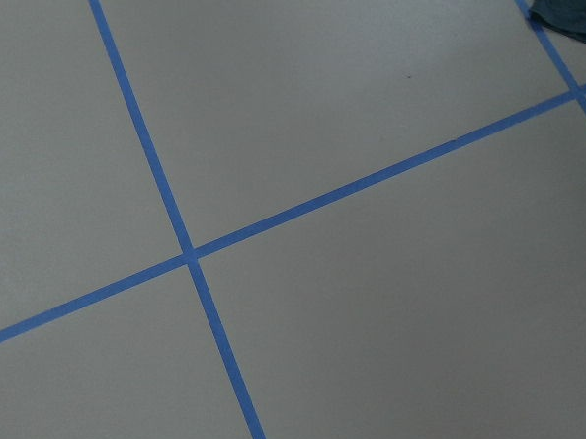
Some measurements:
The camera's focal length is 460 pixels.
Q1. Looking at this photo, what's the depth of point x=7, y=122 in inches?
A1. 17.6 inches

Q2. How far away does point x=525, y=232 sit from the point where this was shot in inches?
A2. 16.3 inches

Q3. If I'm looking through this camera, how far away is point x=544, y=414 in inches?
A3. 15.0 inches

